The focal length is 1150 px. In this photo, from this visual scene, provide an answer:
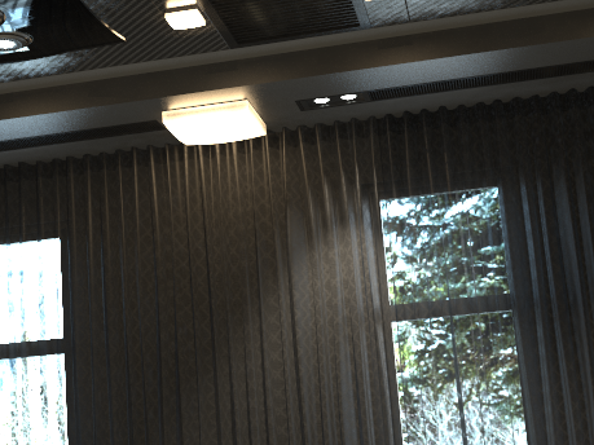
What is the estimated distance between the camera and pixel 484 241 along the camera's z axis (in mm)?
6635

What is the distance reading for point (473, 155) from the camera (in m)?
6.72

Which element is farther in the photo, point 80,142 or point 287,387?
point 80,142

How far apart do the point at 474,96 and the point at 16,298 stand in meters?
3.03

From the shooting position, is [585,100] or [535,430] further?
[585,100]

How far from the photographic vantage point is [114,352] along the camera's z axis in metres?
6.80

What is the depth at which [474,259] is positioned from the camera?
21.5ft

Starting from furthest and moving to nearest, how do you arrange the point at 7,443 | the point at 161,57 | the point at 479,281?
the point at 7,443, the point at 479,281, the point at 161,57

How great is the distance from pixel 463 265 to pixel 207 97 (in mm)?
1723

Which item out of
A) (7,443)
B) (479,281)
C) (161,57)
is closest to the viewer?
(161,57)

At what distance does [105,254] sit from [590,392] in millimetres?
2927

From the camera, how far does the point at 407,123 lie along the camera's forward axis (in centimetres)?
675

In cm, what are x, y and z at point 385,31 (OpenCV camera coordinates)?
(46, -99, 603)

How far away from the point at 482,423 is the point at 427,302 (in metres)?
0.74

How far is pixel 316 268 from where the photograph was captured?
6670 mm

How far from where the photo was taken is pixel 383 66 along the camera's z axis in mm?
6092

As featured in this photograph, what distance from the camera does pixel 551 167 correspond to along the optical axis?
6662 millimetres

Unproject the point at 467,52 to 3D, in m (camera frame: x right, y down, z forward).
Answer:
(0.89, -0.88, 6.02)

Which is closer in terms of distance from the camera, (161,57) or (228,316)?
(161,57)

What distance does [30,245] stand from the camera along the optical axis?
23.2 feet

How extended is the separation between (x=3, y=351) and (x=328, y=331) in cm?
203

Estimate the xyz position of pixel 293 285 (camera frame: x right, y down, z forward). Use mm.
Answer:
(-24, 364, 6654)

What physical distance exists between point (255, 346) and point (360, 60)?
71.6 inches
